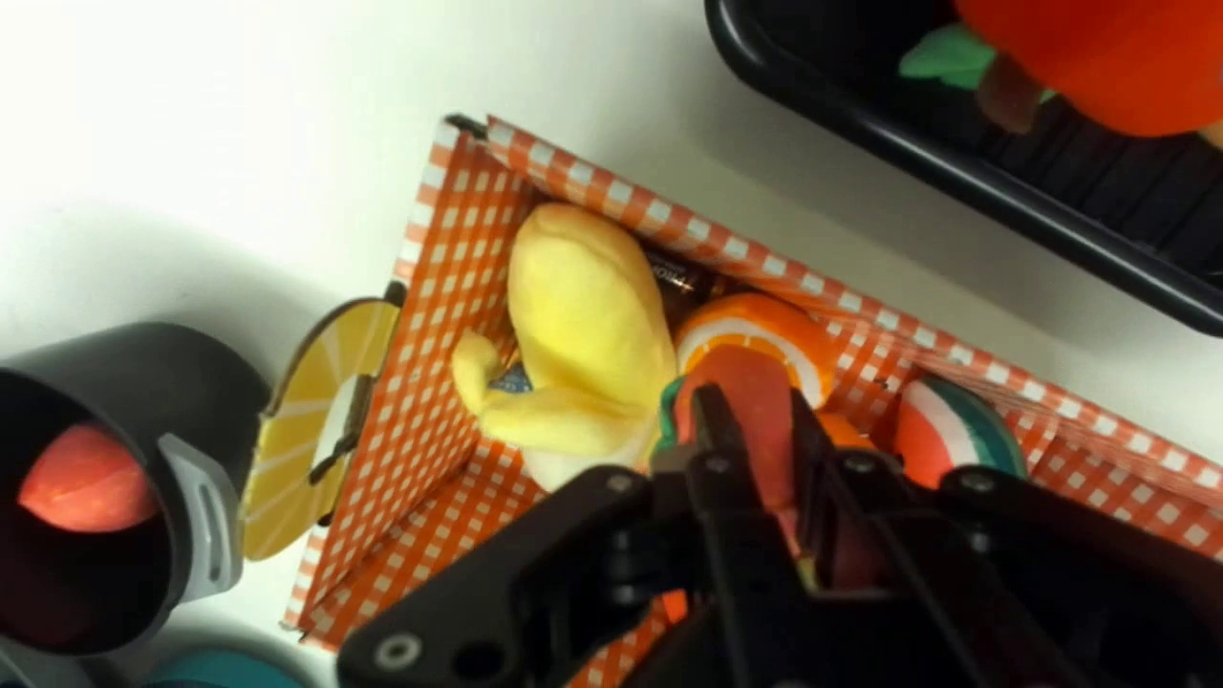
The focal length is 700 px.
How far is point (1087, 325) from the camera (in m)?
0.27
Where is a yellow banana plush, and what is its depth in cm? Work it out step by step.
Pixel: (584, 297)
Edge pixels: (522, 449), (635, 243)
Apparent size = √((635 - 522)² + (449 - 243)²) = 235 px
True size ≈ 7.0 cm
Depth = focal length · true size / apparent size = 700 · 7.0 / 235 = 20.9 cm
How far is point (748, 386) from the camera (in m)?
0.16
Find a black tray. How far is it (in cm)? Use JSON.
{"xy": [1110, 197], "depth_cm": 24.3}
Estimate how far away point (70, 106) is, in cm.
27.8
